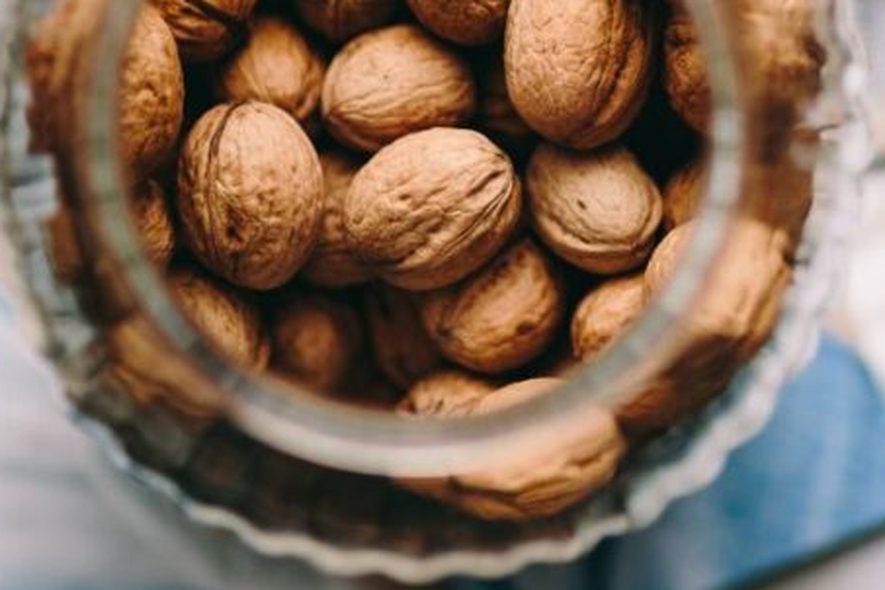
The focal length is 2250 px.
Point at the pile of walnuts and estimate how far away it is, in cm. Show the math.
Pixel: (452, 137)
Edge pixels: (32, 114), (805, 155)
Size in the image = √((805 − 32)² + (155 − 114)²) = 774 px
True size ≈ 14.0 cm
Distance from the camera = focal length × true size / size in the image = 2250 × 14.0 / 774 = 40.7 cm
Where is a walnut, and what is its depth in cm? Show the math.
Pixel: (712, 321)
Edge pixels: (651, 430), (764, 225)
Size in the image = √((764 − 651)² + (430 − 225)²) = 234 px
True size ≈ 4.1 cm
Distance from the camera = focal length × true size / size in the image = 2250 × 4.1 / 234 = 39.4 cm
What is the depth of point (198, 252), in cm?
40.1
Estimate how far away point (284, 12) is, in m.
0.428
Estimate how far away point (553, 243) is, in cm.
40.7
